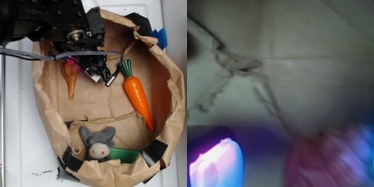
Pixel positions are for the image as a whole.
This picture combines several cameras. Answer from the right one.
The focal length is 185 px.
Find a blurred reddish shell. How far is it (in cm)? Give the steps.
Location: (326, 168)
Edge pixels: (285, 164), (367, 164)
Size in pixels = 367 - 285 = 82 px
Real size ≈ 3.8 cm
Distance from the camera = focal length × real size / size in pixels = 185 × 3.8 / 82 = 8.6 cm
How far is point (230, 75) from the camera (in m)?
0.09
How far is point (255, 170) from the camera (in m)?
0.08
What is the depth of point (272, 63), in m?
0.09
